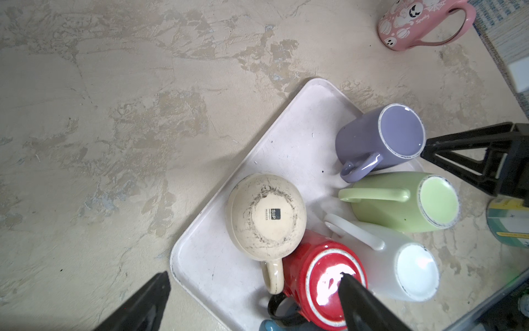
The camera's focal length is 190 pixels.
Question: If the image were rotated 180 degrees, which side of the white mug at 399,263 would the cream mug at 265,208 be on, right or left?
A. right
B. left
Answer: A

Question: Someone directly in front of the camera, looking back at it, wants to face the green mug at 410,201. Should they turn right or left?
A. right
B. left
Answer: B

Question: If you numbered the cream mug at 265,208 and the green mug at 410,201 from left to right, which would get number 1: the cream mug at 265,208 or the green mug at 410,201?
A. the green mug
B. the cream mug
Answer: B

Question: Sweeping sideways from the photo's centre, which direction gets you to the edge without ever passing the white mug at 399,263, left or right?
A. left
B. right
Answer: A

